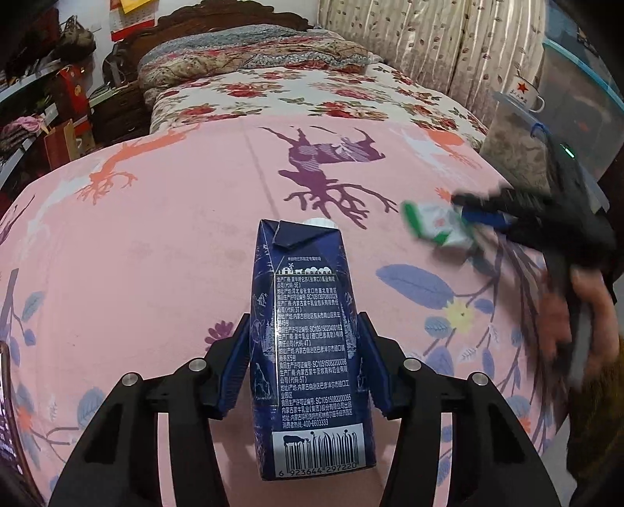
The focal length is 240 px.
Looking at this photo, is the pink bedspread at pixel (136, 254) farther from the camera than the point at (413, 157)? No.
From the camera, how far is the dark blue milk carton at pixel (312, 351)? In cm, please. In this image, the depth of the dark blue milk carton at pixel (312, 351) is roughly 8.8 centimetres.
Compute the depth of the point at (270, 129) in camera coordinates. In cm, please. From the lens, the point at (270, 129) is about 32.3 centimetres away.
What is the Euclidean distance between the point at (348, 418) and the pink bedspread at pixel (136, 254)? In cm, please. The pink bedspread at pixel (136, 254) lies at a distance from the point at (348, 418) of about 18.9 centimetres.
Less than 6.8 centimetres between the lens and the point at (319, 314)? No.
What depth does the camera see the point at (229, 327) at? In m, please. Along the camera's viewing axis, the point at (229, 327) is 0.140 metres out.
